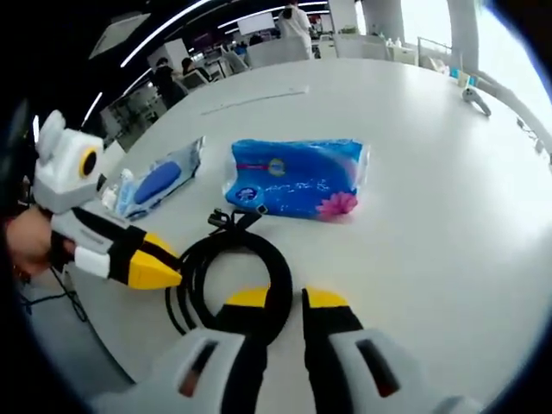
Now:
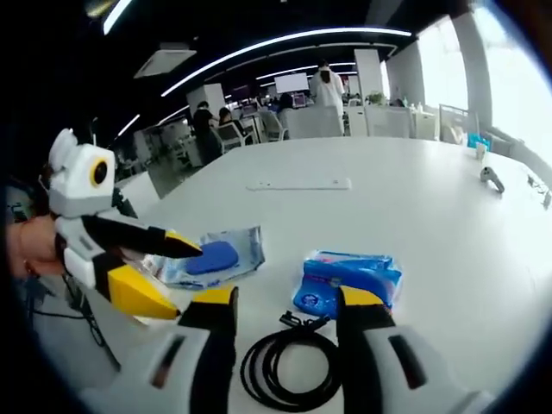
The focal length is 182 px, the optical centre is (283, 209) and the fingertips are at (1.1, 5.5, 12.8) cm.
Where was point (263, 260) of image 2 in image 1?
[199, 163]
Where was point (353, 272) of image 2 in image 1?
[298, 151]
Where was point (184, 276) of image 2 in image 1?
[132, 207]
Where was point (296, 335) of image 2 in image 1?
[226, 242]
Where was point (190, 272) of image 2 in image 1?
[138, 202]
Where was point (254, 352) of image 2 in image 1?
[181, 270]
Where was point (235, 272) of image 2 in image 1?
[174, 185]
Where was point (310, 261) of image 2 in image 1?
[241, 143]
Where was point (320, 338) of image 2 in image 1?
[255, 239]
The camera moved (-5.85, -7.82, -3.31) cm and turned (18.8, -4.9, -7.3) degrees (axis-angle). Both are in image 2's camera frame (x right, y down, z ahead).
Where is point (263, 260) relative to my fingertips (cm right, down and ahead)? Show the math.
Same point in image 1: (199, 163)
Lens distortion: too large to triangulate
Depth ≈ 27.0 cm
Right of the camera ≈ -3.1 cm
Down from the camera ≈ 7.9 cm
From the fingertips = (right, down, depth) - fingertips = (-3.1, 7.9, 27.0) - (1.1, 5.5, 12.8) = (-4.2, 2.4, 14.2) cm
Between the fingers? no
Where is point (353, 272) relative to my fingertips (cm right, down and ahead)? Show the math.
Same point in image 1: (298, 151)
Lens distortion: too large to triangulate
Depth ≈ 20.9 cm
Right of the camera ≈ 8.8 cm
Down from the camera ≈ 8.0 cm
From the fingertips = (right, down, depth) - fingertips = (8.8, 8.0, 20.9) - (1.1, 5.5, 12.8) = (7.7, 2.5, 8.1) cm
Between the fingers? no
